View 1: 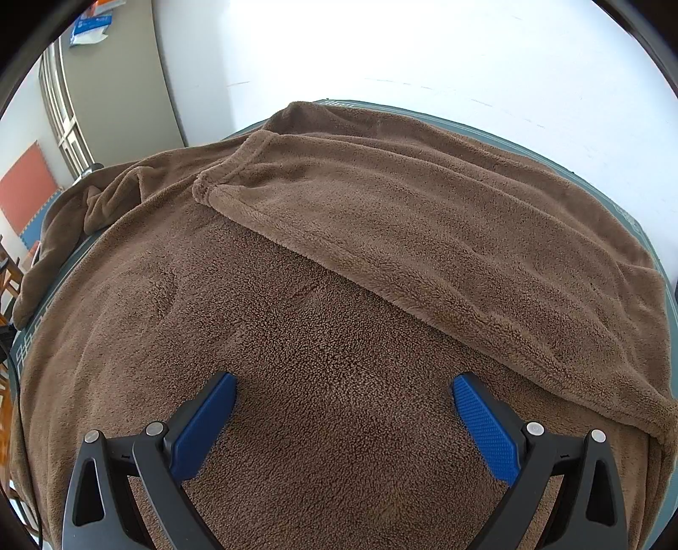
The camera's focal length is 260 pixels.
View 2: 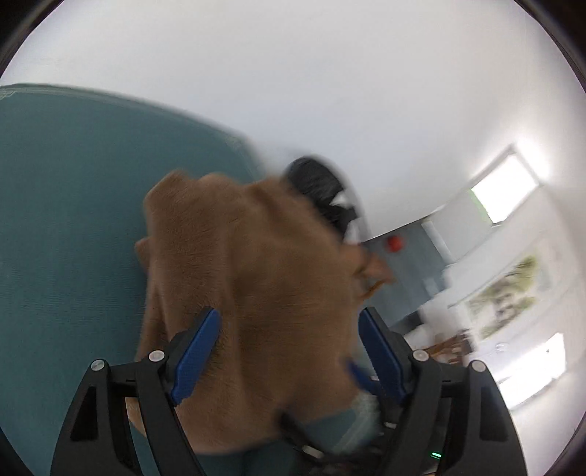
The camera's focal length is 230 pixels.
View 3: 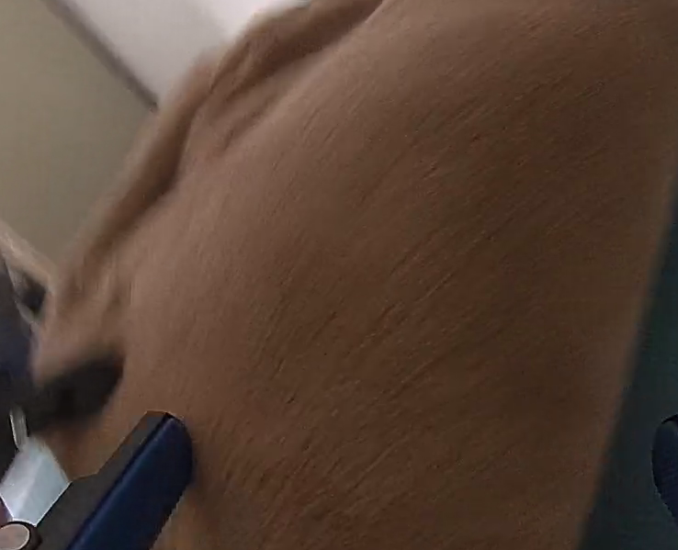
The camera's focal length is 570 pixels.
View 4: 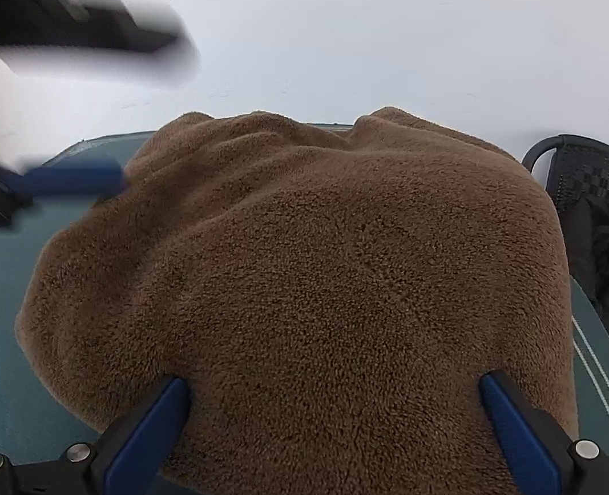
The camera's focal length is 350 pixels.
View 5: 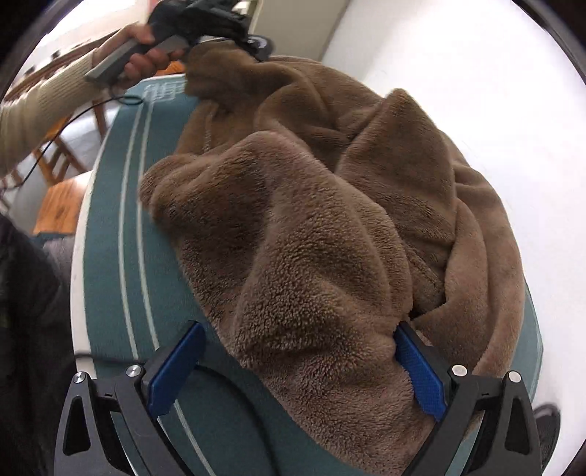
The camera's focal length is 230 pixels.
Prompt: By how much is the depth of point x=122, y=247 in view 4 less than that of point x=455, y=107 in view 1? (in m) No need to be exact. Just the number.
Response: 0.25

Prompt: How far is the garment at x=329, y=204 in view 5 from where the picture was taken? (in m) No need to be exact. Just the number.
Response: 0.08

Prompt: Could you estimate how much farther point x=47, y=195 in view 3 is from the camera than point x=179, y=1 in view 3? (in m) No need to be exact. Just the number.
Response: 0.24

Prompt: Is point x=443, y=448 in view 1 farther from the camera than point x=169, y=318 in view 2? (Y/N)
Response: N

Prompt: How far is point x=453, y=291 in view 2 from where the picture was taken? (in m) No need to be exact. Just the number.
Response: 2.52

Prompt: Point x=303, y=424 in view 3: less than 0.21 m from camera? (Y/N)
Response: Y

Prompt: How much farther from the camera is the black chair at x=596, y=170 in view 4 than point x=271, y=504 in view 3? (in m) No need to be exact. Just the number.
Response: 0.45

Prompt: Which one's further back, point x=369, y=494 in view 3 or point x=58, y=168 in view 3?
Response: point x=58, y=168 in view 3

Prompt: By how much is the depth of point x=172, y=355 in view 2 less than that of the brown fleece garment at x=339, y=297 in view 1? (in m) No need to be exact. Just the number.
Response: 0.06

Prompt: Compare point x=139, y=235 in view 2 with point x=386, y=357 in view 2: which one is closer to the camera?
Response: point x=386, y=357 in view 2

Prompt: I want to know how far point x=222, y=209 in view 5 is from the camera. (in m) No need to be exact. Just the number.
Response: 0.09

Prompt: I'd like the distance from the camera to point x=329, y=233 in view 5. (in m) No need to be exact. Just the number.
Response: 0.08

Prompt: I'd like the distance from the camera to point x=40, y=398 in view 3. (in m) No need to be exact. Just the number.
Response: 0.16

